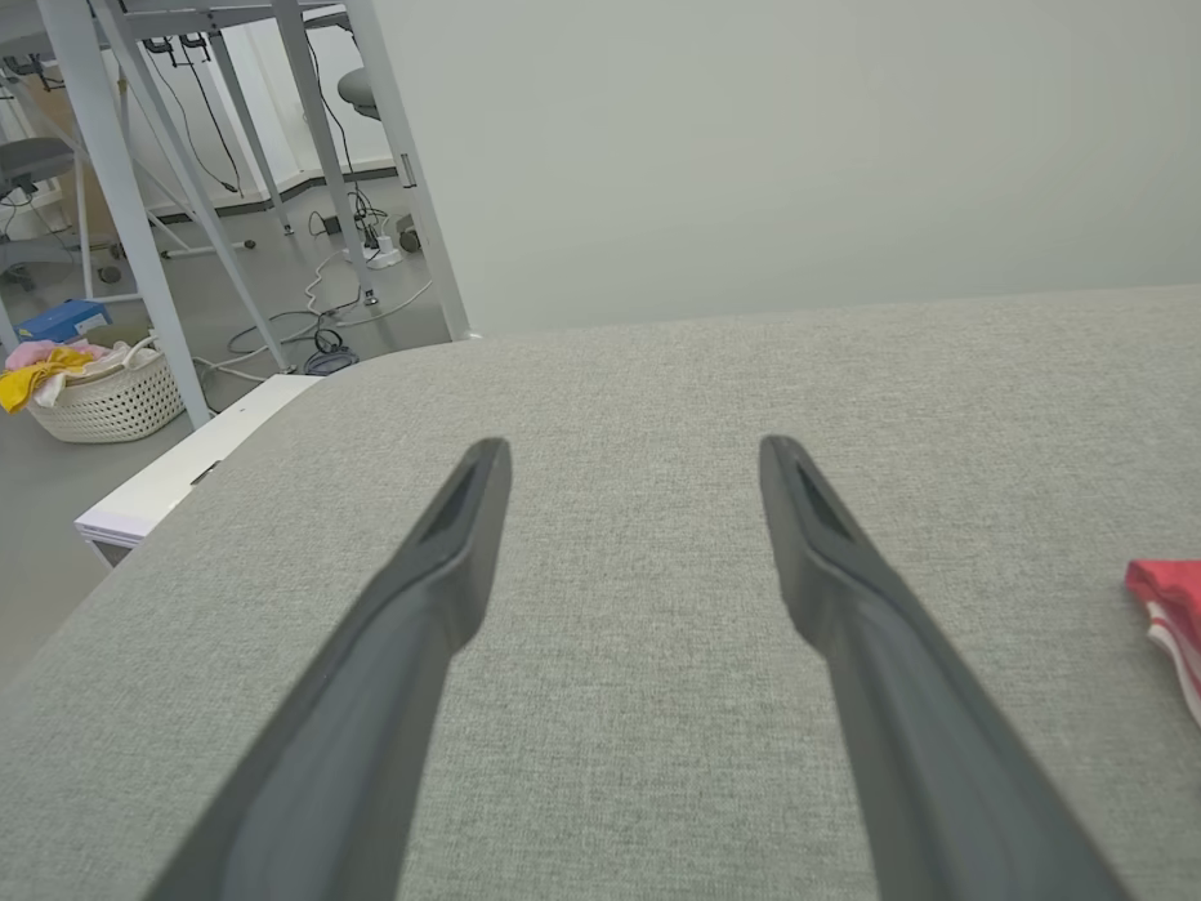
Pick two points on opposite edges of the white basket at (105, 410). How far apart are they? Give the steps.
Physical size: about 13.2 cm
Endpoints: (96, 378), (114, 441)
Size in pixels = sqrt((114 - 96)^2 + (441 - 378)^2) = 66 px
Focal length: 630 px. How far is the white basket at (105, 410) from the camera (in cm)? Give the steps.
Distance from the camera = focal length * physical size / size in pixels = 630 * 13.2 / 66 = 126.0 cm
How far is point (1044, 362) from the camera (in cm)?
33.1
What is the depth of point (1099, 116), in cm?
53.8
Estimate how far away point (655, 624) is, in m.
0.23
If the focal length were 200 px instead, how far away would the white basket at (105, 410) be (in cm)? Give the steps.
Distance from the camera = focal length * physical size / size in pixels = 200 * 13.2 / 66 = 40.0 cm
